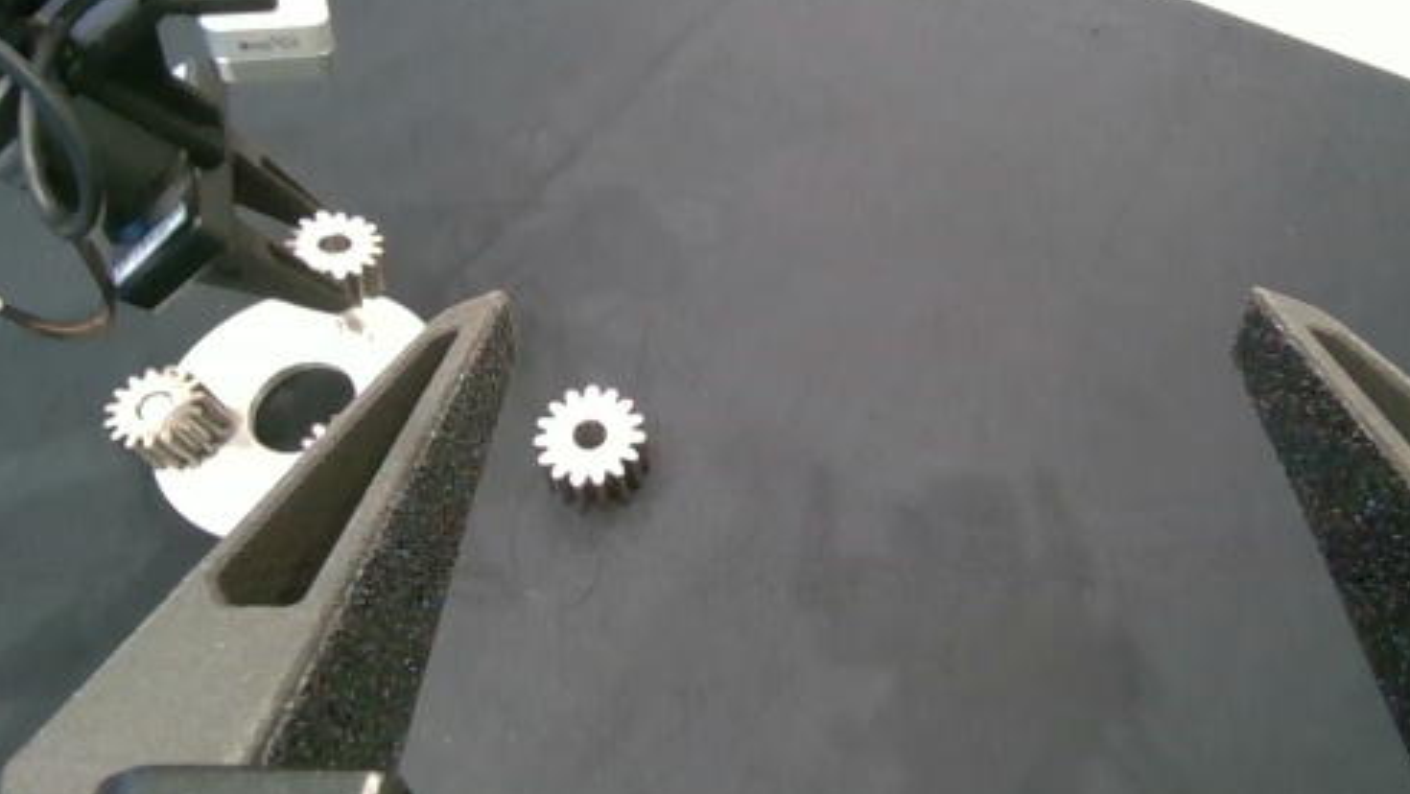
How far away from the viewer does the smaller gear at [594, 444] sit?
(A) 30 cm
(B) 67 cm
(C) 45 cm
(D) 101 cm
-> C
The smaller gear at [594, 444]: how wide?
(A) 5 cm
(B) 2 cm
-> A
